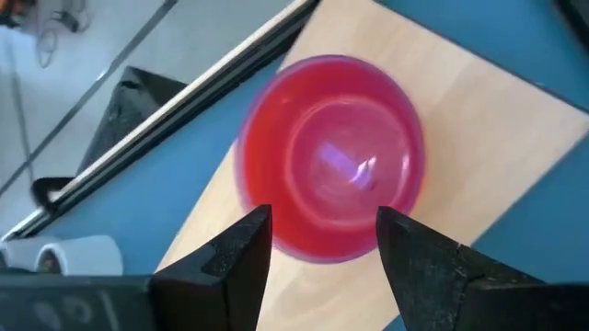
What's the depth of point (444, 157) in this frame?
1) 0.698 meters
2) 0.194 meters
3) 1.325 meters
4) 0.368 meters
2
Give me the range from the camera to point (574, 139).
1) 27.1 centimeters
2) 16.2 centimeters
2
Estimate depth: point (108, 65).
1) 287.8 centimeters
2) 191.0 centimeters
2
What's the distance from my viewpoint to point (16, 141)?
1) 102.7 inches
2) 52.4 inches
1
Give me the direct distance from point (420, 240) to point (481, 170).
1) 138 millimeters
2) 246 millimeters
1
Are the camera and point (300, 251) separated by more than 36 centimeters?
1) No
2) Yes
1
